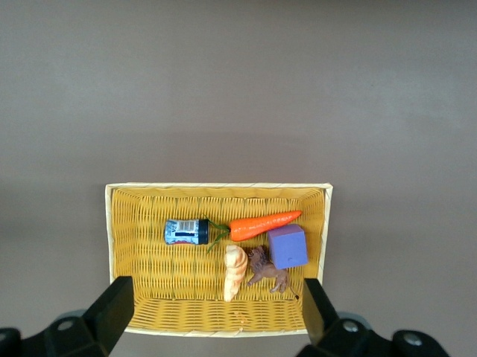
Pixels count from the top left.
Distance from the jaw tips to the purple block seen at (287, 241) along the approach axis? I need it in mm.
339
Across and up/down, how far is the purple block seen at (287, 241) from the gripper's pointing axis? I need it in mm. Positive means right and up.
+97, -90
